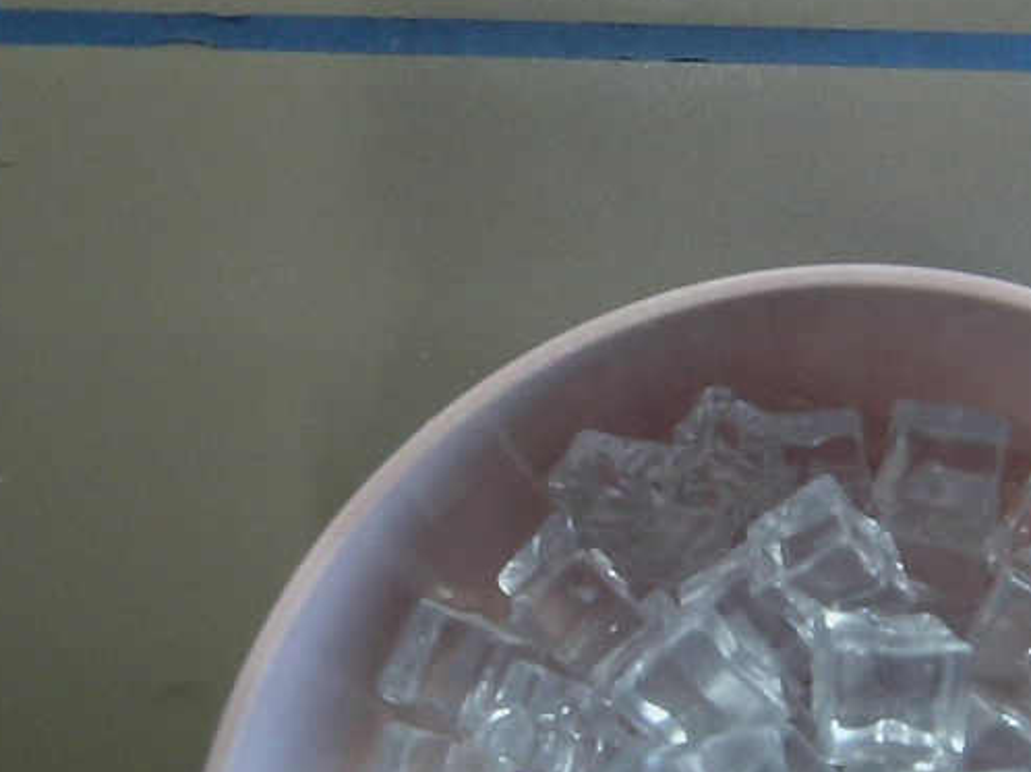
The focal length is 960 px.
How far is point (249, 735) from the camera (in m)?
0.146
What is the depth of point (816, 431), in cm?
20.3
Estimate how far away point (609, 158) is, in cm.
25.4
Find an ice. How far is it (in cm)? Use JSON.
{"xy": [891, 673], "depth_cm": 17.5}
